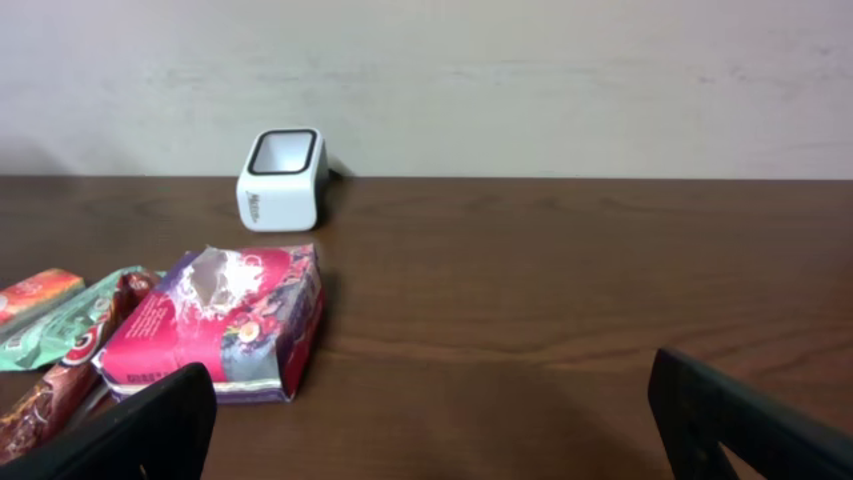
Operator: The orange packet at x=40, y=292 right of the gripper?
Robot: nope
Operator: How much reach is still needed along the approach axis to get level with the orange packet at x=40, y=292? Tell me briefly.
Robot: Roughly 236 millimeters ahead of the tips.
